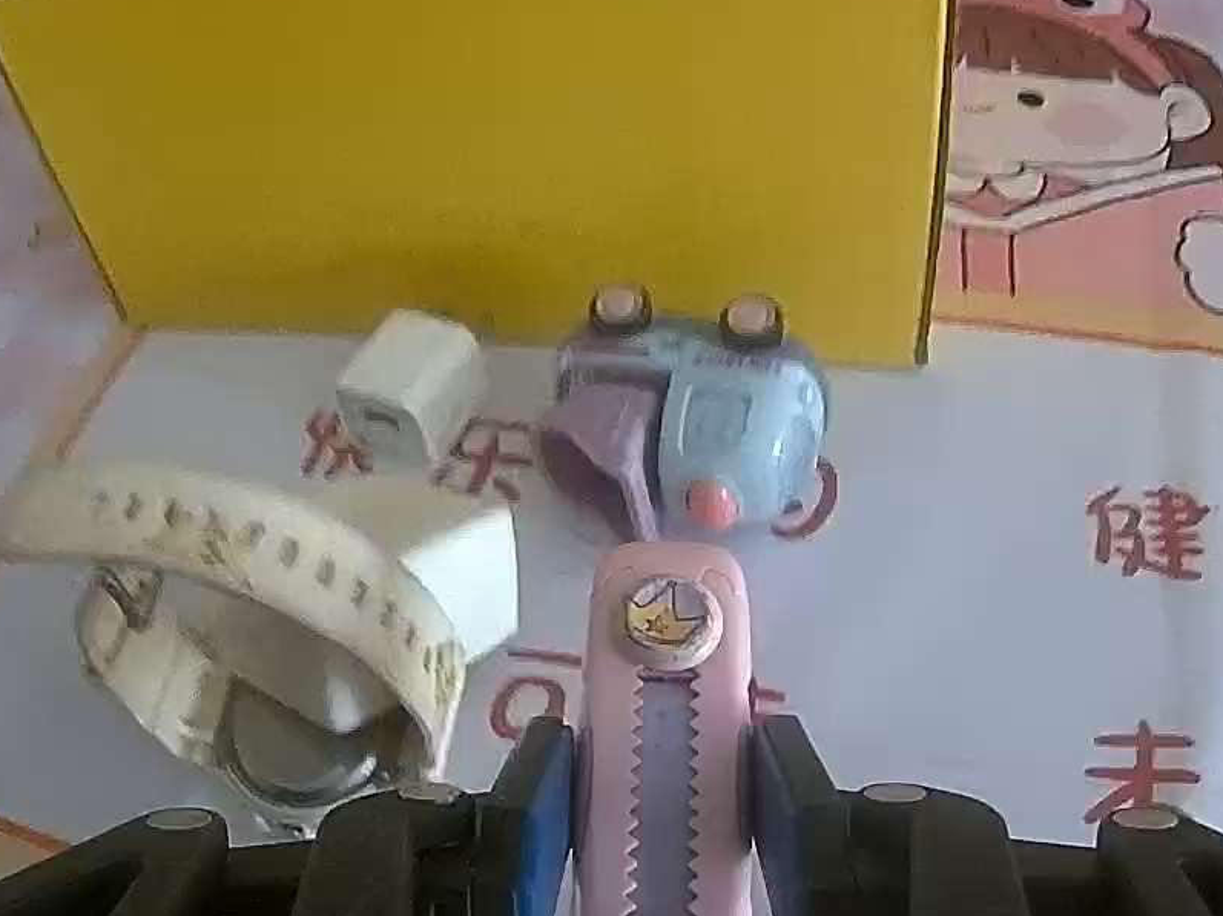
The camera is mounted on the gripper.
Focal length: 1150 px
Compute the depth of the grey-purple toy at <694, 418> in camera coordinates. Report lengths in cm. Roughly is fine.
24 centimeters
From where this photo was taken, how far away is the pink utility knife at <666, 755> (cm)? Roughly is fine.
13 centimeters
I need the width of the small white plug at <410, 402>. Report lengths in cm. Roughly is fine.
3 centimeters
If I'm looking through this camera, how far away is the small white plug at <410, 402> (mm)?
264 millimeters
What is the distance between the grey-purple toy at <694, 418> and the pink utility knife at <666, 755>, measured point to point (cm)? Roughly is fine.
11 centimeters
